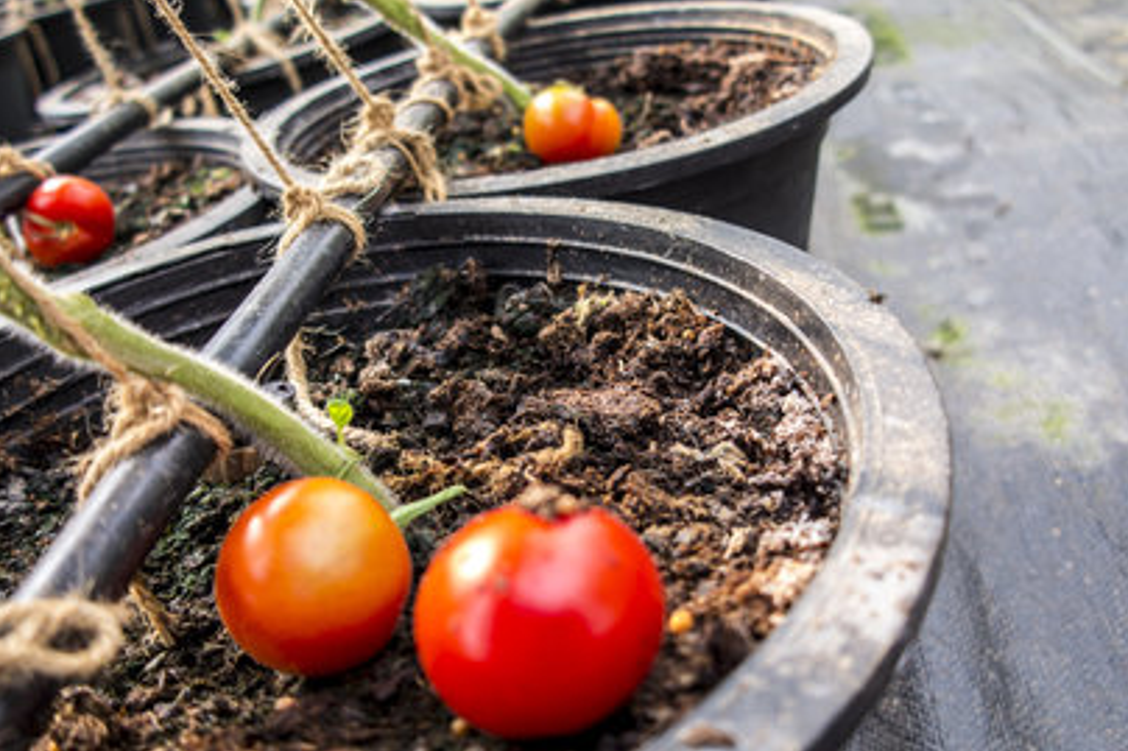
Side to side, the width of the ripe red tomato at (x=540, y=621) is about 6 centimetres.
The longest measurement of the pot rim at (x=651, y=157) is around 28 centimetres.
